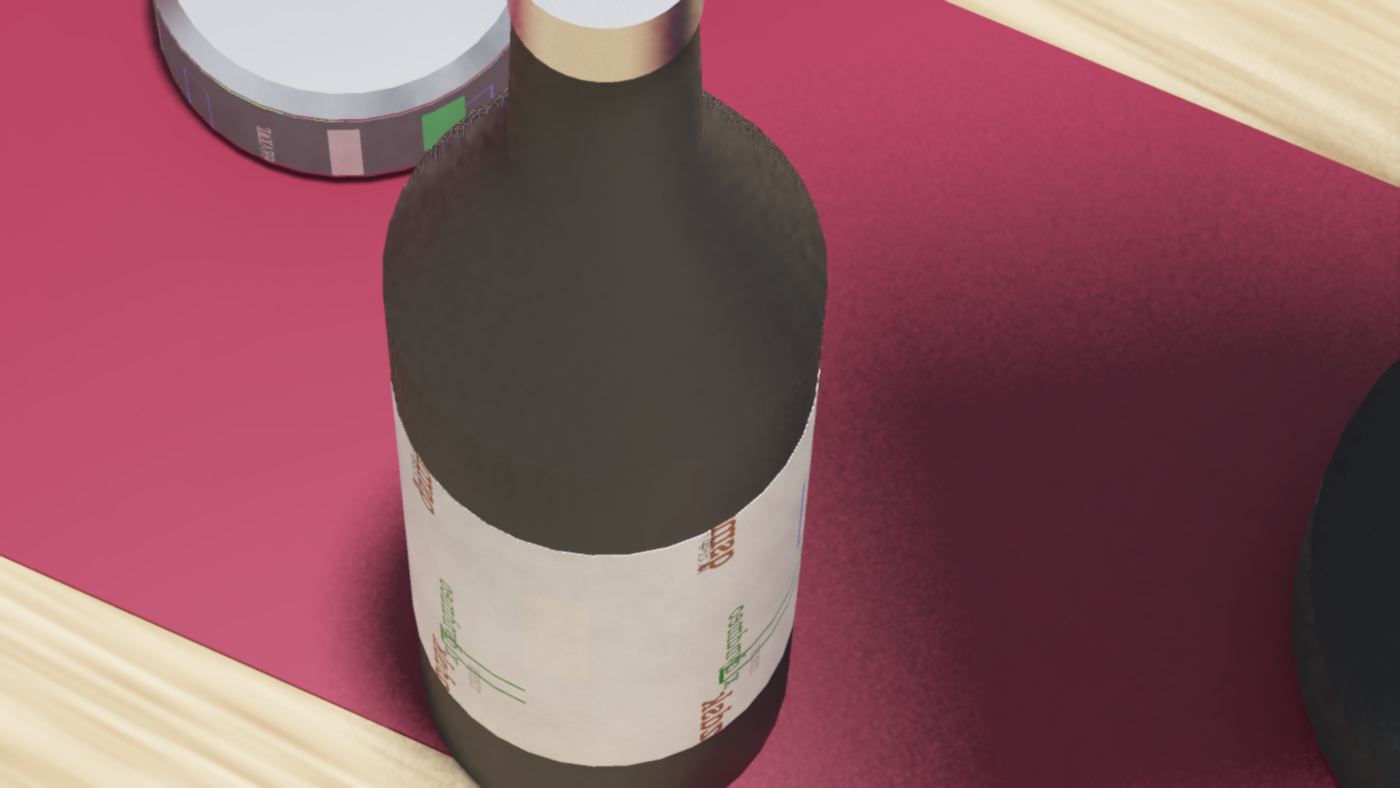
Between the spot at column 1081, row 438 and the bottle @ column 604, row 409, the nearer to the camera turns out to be the bottle @ column 604, row 409.
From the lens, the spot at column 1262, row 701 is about 0.985 m away.
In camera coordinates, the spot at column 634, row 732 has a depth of 0.918 m.
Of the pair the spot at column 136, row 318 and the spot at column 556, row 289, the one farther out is the spot at column 136, row 318.
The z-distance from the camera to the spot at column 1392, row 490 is 0.967 m.
